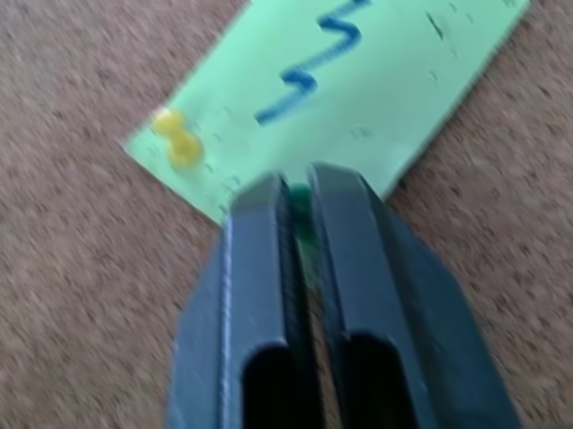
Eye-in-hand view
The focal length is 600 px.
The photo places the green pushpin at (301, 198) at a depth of 10.3 cm.
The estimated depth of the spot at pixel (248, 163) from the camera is 12.7 cm.
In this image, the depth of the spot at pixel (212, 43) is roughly 14.1 cm.
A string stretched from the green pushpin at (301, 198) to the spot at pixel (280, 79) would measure 4.3 cm.
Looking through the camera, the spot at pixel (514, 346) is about 11.2 cm away.
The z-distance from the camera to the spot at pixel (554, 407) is 10.8 cm.
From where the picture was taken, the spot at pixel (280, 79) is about 13.5 cm away.
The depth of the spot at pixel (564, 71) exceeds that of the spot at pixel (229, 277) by 5.8 cm.
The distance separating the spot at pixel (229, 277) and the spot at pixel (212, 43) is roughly 8.3 cm.
